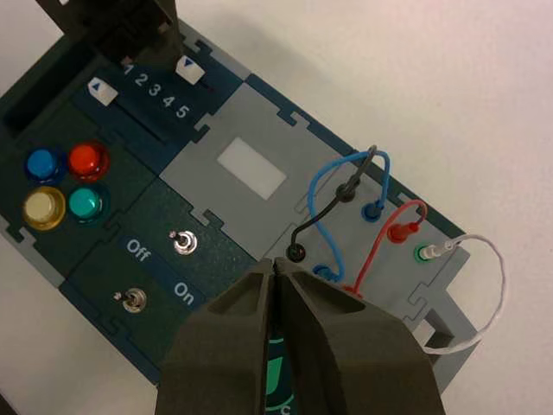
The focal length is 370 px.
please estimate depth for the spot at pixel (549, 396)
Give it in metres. ~0.324 metres
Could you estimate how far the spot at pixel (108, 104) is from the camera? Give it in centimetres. ~27.8 centimetres
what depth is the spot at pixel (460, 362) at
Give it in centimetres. ~24.8 centimetres
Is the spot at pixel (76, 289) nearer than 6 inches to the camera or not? No
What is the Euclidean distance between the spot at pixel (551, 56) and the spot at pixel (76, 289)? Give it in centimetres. ~49.1 centimetres
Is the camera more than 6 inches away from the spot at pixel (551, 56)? Yes
